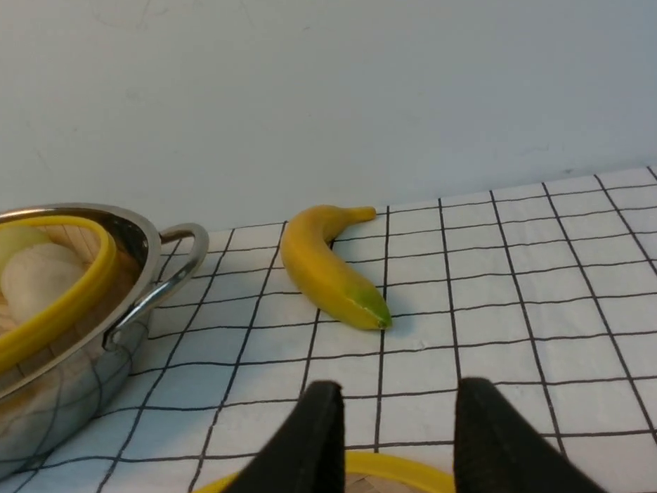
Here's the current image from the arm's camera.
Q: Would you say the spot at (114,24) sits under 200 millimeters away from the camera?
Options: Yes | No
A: No
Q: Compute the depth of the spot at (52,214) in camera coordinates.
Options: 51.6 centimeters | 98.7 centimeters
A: 51.6 centimeters
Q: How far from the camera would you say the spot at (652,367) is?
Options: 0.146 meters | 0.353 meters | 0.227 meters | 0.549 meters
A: 0.353 meters
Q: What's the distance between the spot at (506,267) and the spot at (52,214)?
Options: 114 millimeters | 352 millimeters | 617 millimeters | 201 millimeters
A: 352 millimeters
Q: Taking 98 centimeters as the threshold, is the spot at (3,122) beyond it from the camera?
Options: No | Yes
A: No
